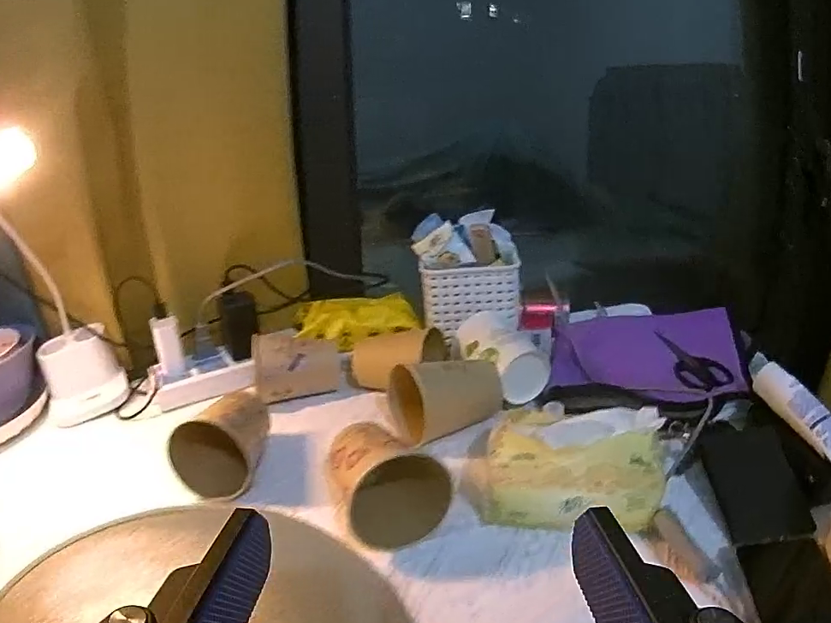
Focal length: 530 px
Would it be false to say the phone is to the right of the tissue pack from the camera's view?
No.
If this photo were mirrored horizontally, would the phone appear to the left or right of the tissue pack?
Left.
